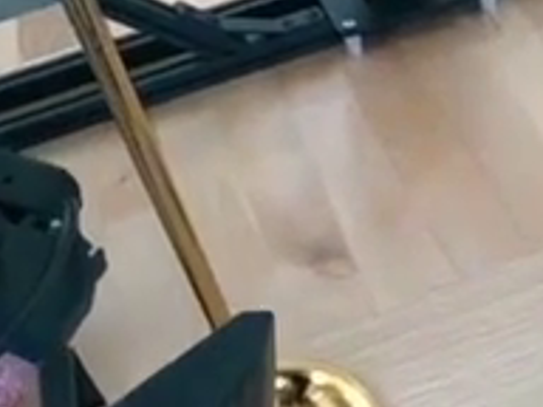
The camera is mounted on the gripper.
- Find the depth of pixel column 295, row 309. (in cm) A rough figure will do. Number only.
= 52
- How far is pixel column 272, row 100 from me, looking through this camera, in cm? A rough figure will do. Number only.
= 66
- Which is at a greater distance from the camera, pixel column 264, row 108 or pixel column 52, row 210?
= pixel column 264, row 108
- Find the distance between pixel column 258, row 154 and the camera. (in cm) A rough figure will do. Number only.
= 62
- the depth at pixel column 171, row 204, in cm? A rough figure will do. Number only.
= 21
